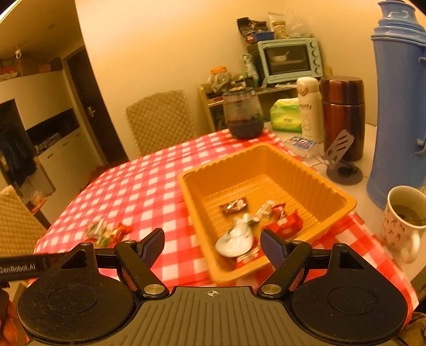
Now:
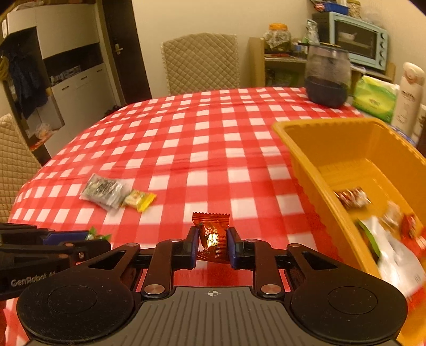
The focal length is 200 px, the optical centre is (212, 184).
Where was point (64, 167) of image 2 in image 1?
[68, 223]
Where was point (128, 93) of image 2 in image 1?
[107, 151]
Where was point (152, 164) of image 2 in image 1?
[123, 212]
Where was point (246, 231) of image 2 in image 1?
[169, 237]
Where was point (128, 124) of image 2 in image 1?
[107, 187]
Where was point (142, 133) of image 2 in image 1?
[116, 193]
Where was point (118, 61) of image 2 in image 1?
[93, 123]
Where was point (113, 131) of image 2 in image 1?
[97, 194]
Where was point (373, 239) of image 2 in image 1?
[232, 227]
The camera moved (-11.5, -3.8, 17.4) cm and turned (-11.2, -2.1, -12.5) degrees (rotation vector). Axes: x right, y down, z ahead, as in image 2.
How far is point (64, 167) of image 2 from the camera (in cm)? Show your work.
Same point in image 1: (68, 223)
Lens distortion: too large to triangulate
Depth by eye ≈ 34.7 cm
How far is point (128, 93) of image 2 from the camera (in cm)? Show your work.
Same point in image 1: (107, 151)
Lens distortion: too large to triangulate
Depth by eye ≈ 278.0 cm
